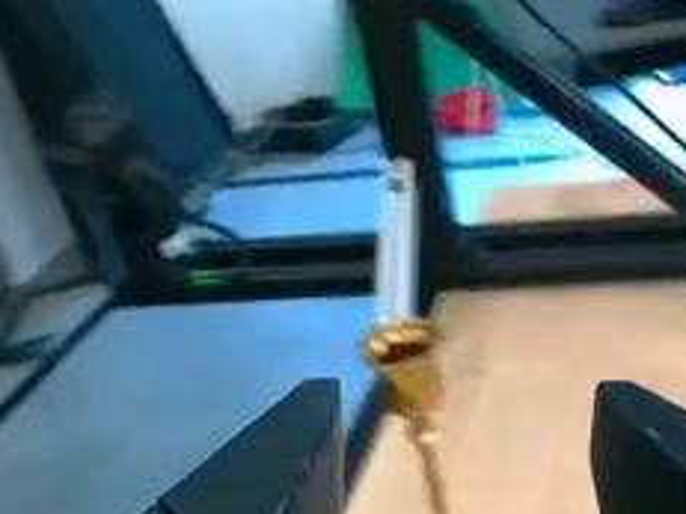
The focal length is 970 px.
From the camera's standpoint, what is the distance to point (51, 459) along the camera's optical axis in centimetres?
218.6

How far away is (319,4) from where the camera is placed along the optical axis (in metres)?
3.506

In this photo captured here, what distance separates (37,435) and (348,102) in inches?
69.68

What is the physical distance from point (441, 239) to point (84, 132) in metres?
0.286

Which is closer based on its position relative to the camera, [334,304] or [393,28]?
[393,28]

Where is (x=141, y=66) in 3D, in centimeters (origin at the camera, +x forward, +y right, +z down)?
(311.8, -64.3, -61.1)

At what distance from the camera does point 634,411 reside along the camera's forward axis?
0.093 meters

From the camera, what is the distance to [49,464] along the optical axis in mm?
2162

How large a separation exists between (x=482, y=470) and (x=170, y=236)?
0.376 meters

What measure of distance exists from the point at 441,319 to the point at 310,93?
305.9cm

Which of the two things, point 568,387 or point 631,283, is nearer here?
point 568,387

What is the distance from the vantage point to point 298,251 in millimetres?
804

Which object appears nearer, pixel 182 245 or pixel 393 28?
pixel 393 28

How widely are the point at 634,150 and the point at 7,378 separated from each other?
2216 millimetres

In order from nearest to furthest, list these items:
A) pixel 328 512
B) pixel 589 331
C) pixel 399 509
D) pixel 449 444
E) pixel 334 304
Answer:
pixel 328 512, pixel 399 509, pixel 449 444, pixel 589 331, pixel 334 304

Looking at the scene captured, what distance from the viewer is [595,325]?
24.83 inches

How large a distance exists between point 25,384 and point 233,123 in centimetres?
150.0

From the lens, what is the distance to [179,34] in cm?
336.7

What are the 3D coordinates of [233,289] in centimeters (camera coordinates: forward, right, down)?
(79.0, -8.8, 2.6)

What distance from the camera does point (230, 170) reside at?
11.483ft

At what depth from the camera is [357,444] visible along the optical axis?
58.1 centimetres

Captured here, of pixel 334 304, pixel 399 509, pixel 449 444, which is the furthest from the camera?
pixel 334 304

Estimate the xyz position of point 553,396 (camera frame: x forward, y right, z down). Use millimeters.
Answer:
(573, 127, 84)
